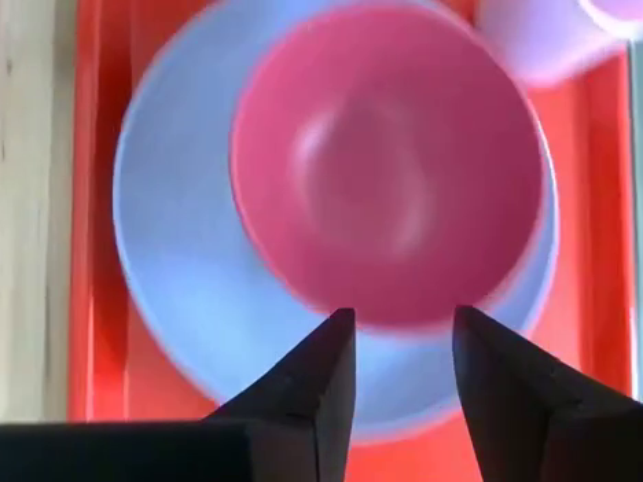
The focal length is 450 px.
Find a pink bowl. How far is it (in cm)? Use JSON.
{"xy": [386, 192], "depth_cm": 25.3}
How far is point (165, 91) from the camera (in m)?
0.214
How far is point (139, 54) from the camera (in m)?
0.237
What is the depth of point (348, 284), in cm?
20.5
